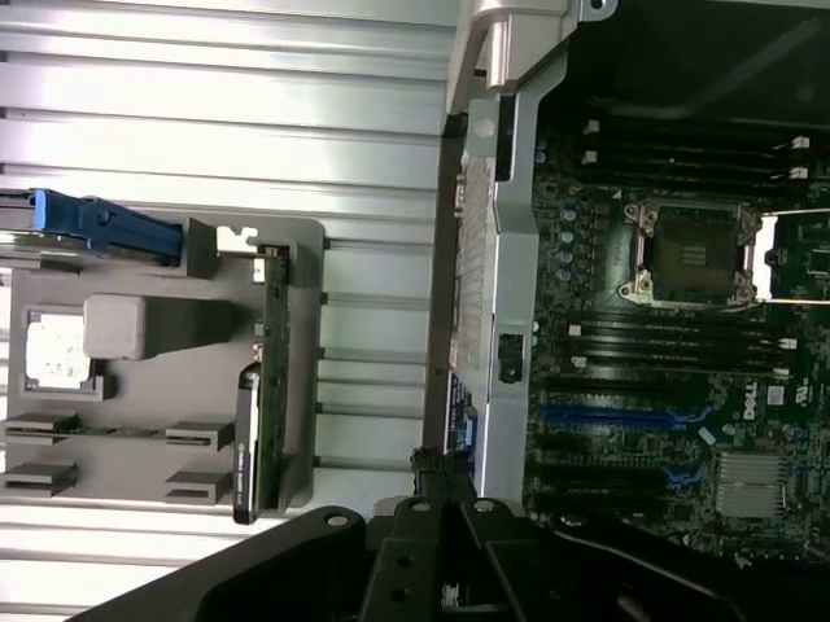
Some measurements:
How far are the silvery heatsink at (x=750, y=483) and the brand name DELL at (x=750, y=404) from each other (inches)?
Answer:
2.1 inches
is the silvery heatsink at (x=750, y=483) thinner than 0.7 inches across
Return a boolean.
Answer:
False
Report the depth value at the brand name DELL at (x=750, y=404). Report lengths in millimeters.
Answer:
357 millimeters
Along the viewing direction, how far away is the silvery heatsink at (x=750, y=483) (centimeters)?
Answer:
35.1 centimeters
